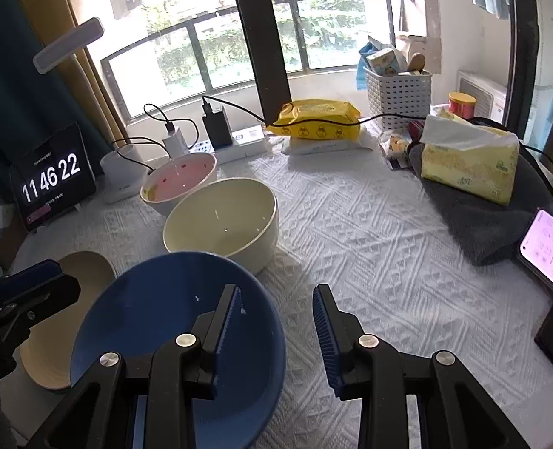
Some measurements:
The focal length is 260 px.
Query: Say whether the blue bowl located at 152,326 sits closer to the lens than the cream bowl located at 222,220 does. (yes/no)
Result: yes
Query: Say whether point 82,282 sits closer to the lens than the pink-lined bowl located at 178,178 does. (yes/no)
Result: yes
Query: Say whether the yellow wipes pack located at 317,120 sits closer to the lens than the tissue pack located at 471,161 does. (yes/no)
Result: no
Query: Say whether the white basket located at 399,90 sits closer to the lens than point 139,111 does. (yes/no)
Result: yes
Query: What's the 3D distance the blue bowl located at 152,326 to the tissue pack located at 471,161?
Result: 35.7 centimeters
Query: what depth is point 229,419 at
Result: 15.6 centimeters
